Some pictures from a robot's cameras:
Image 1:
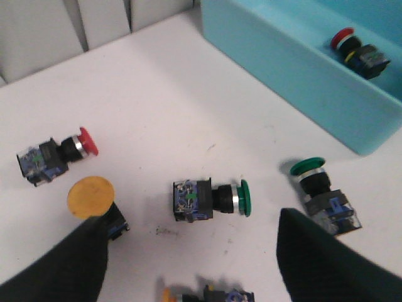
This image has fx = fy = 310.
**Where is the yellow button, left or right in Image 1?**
left

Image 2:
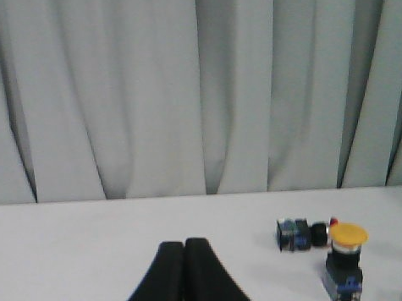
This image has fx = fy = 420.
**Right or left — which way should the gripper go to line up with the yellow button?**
right

